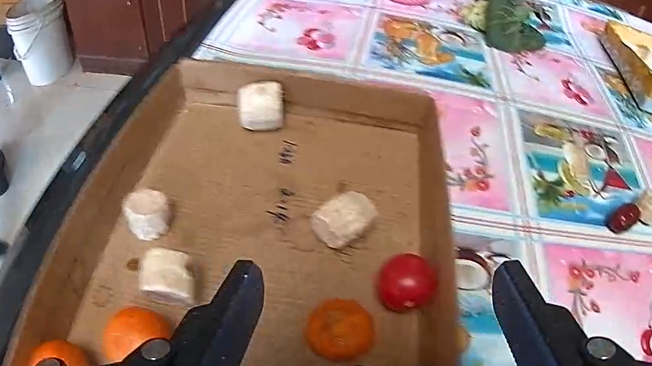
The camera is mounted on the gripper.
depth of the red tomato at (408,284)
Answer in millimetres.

The red tomato at (408,284) appears at a camera distance of 202 millimetres.

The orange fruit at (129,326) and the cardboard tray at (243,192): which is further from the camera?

Measured from the camera, the farther of the orange fruit at (129,326) and the cardboard tray at (243,192) is the cardboard tray.

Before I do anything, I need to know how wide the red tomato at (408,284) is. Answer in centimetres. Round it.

Measured across, the red tomato at (408,284) comes to 3 centimetres.

